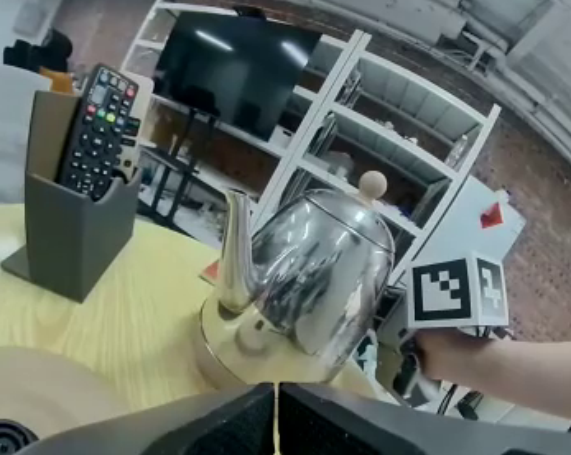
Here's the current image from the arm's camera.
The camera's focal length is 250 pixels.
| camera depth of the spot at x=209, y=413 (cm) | 7 |
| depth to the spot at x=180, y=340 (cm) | 21 |
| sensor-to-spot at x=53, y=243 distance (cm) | 16 |
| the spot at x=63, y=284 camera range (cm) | 17 |
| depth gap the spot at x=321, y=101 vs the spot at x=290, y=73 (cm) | 23 |
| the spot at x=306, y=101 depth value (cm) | 167 |
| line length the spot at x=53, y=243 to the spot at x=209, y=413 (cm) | 20 |
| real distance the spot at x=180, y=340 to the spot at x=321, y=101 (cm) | 170 |
